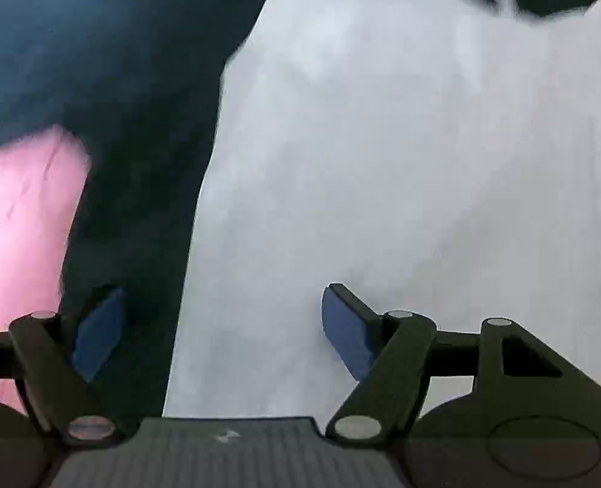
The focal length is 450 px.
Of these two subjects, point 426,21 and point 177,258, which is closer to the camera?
point 177,258

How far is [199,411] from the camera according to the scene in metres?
0.139

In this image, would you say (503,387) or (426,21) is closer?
(503,387)

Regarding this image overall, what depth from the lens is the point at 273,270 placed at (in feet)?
0.527

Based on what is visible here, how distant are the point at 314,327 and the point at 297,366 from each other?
0.047ft

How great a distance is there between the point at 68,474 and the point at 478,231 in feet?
0.535

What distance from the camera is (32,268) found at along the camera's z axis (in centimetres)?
16.1

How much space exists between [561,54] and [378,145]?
0.509 feet

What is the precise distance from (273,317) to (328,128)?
82 millimetres

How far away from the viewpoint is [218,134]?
0.598 feet

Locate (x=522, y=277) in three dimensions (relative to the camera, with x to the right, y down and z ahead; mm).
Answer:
(89, 16, 168)

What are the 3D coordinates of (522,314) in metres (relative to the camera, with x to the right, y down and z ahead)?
(0.087, 0.029, 0.162)

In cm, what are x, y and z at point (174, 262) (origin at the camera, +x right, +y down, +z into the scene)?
(-4.4, 0.7, 15.8)

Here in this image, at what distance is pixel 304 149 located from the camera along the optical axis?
0.181m

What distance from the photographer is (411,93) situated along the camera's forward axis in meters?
0.199

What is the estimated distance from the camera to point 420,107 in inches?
7.71

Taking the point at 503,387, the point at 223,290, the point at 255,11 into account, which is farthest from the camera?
the point at 255,11

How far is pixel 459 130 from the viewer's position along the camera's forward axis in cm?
19.3

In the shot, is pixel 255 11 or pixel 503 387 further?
pixel 255 11

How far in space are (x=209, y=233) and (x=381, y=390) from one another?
0.105 meters

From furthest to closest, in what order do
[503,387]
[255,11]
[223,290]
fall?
[255,11]
[223,290]
[503,387]

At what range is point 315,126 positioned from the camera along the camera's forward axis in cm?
18.6

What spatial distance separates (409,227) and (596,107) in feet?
0.517
